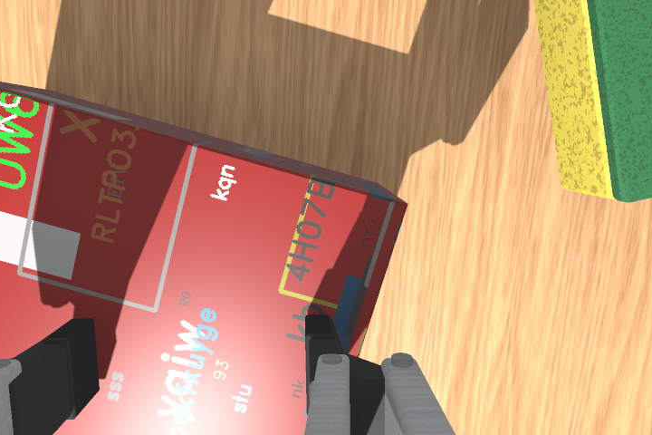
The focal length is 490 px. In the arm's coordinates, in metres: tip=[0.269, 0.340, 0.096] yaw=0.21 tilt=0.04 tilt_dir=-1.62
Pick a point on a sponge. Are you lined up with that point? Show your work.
Sponge: at (615, 94)
Spot straight below the gripper: (202, 349)
Offset right in the picture ≈ 0.126 m
Offset up in the picture ≈ 0.072 m
Picture right, in the arm's axes = (cos(yaw), sin(yaw)) = (cos(0.21), sin(0.21)) = (0.978, 0.208)
Picture up, in the arm's axes = (-sin(yaw), cos(yaw)) = (-0.208, 0.978)
Move = offset right × picture right + offset up × picture up = 0.126 × (0.978, 0.208) + 0.072 × (-0.208, 0.978) = (0.108, 0.097) m
New position = tip + move = (0.269, 0.340) + (0.108, 0.097) = (0.377, 0.437) m
Length of the move = √(0.108² + 0.097²) = 0.145 m
Lined up (within 0.02 m)? 0.145 ≥ 0.02, so no
